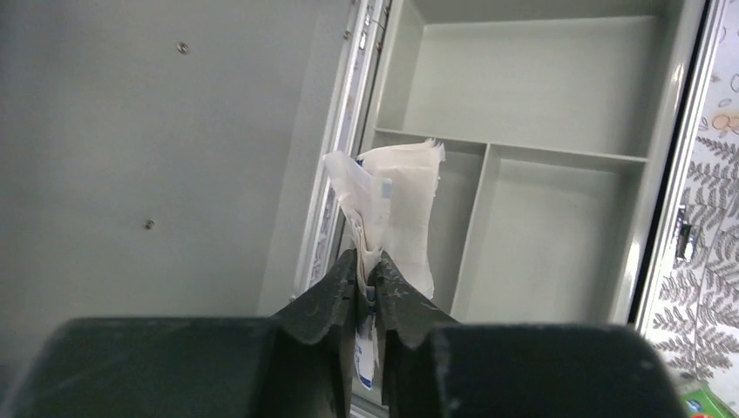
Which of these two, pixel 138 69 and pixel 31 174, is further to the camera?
pixel 138 69

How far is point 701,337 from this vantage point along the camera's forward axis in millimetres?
228

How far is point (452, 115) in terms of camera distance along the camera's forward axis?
235mm

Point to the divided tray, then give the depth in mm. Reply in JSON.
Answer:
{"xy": [540, 157], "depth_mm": 193}

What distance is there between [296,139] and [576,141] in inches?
6.30

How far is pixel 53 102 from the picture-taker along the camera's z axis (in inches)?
5.69

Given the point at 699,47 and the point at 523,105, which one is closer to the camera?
the point at 699,47

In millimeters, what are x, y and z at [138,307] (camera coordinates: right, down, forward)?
(-108, 44, 173)

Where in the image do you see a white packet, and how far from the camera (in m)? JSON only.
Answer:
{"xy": [396, 196], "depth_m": 0.129}

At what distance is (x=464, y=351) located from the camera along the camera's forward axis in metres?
0.033

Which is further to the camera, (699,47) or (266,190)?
(266,190)

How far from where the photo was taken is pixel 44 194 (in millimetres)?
144

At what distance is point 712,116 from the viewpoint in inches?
9.14

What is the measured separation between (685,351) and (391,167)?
0.785ft

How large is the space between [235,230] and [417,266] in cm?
11.8

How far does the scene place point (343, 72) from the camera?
8.75 inches

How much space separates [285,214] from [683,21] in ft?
0.704

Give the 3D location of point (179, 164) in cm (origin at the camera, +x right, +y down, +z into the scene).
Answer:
(-9.6, -2.4, 18.6)

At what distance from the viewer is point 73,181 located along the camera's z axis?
152 millimetres
